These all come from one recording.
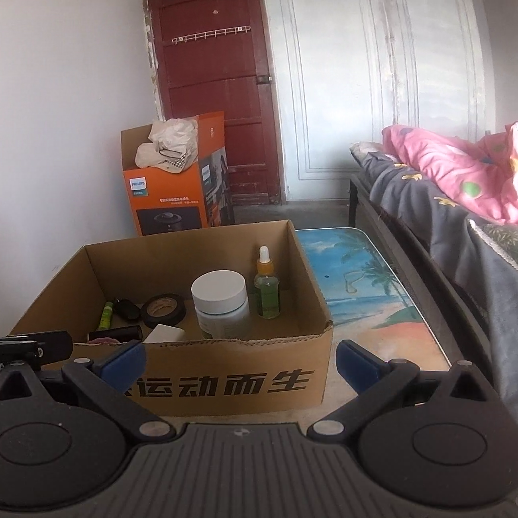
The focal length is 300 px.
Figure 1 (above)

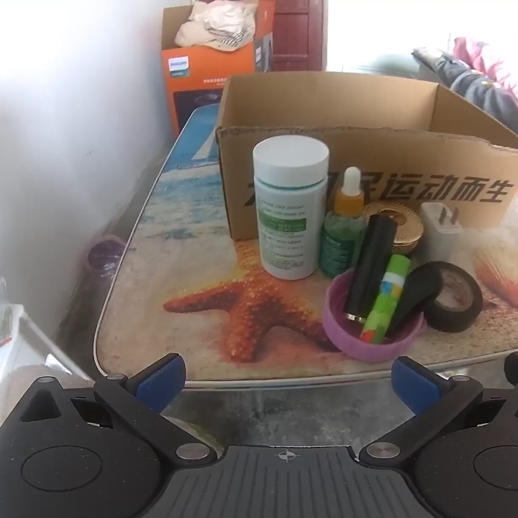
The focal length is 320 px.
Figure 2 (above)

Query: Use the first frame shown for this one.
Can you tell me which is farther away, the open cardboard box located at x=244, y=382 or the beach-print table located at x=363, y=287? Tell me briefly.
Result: The beach-print table, I'd say.
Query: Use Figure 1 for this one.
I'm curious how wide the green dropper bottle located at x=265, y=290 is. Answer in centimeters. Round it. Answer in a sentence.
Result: It's about 3 centimeters across.
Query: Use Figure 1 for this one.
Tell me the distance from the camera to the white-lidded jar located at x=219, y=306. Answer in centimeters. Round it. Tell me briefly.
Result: About 26 centimeters.
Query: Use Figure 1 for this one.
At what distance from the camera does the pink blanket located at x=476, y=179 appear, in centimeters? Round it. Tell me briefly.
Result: Depth: 54 centimeters.
